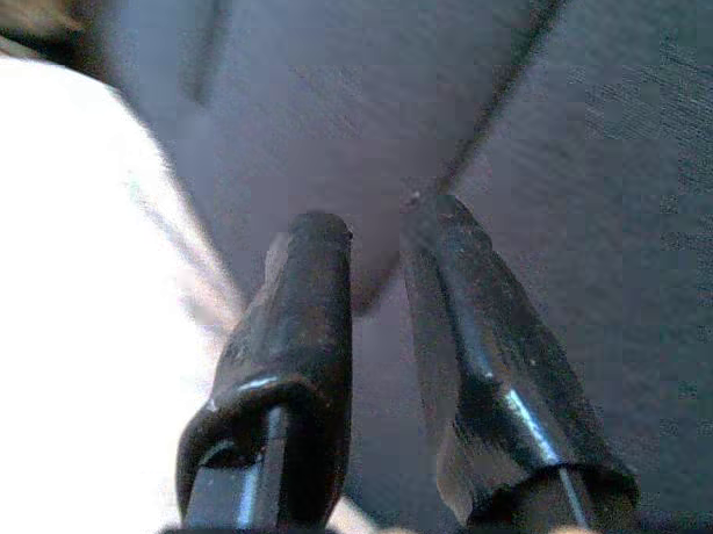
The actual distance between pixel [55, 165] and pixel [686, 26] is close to 38.0 centimeters.
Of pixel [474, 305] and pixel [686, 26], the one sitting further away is pixel [686, 26].
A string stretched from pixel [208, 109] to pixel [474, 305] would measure 39.8 centimeters.
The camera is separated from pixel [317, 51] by 29.3 centimeters.
